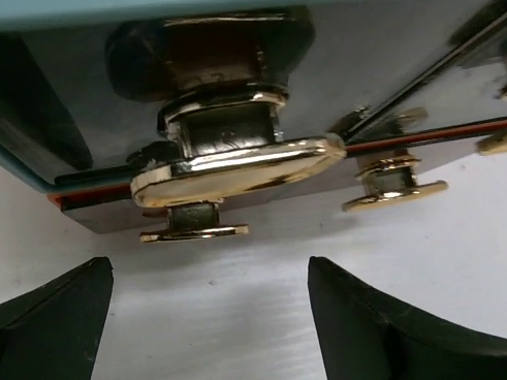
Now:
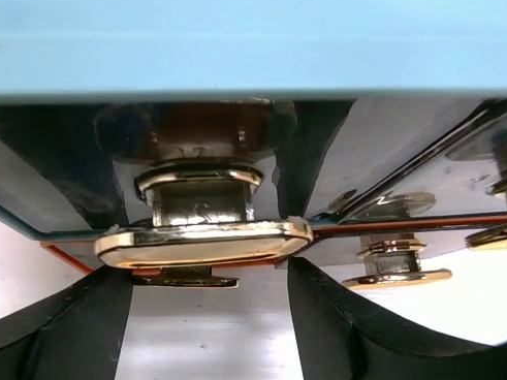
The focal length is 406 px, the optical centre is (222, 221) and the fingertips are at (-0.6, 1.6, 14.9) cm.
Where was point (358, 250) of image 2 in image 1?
[356, 172]
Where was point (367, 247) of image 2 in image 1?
[364, 168]
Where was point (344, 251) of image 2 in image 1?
[340, 175]
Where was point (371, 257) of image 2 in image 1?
[369, 177]
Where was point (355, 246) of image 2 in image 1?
[352, 169]
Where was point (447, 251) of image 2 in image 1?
[441, 163]
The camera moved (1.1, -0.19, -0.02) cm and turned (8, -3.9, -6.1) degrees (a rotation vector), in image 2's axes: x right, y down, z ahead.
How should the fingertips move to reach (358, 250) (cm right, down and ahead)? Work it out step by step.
Same point in image 1: (356, 172)
Lens distortion: small
Corrected for the turn = (356, 172) rotated by (-8, 3.9, 6.1) degrees = (388, 245)
Parallax in x = 388 - 358 = 30 px
Pixels from centre = 388 - 222 = 166 px
Depth = (focal length * move right - pixels from centre * move ahead) / parallax = (406 * 1.1 - 166 * (-0.02)) / 30 = (446.6 - (-3.32)) / 30 = 449.92 / 30 = 15.0 cm
Right of the camera = (x - centre x) * depth / focal length = (358 - 222) * 15.0 / 406 = 5.0 cm
Down from the camera = (y - centre y) * depth / focal length = (250 - 221) * 15.0 / 406 = 1.1 cm
From the fingertips = (right, down, depth) - fingertips = (5.0, 1.1, 15.0) - (-0.6, 1.6, 14.9) = (5.6, -0.5, 0.1) cm
Is that point where the fingertips would close? no
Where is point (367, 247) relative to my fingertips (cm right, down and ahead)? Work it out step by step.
Same point in image 1: (364, 168)
Lens distortion: small
Corrected for the turn = (364, 168) rotated by (-8, 3.9, 6.1) degrees = (397, 241)
Parallax in x = 397 - 367 = 30 px
Pixels from centre = 397 - 222 = 175 px
Depth = (focal length * move right - pixels from centre * move ahead) / parallax = (406 * 1.1 - 175 * (-0.02)) / 30 = (446.6 - (-3.5)) / 30 = 450.1 / 30 = 15.0 cm
Right of the camera = (x - centre x) * depth / focal length = (367 - 222) * 15.0 / 406 = 5.4 cm
Down from the camera = (y - centre y) * depth / focal length = (247 - 221) * 15.0 / 406 = 1.0 cm
From the fingertips = (right, down, depth) - fingertips = (5.4, 1.0, 15.0) - (-0.6, 1.6, 14.9) = (6.0, -0.6, 0.1) cm
Is that point where the fingertips would close? no
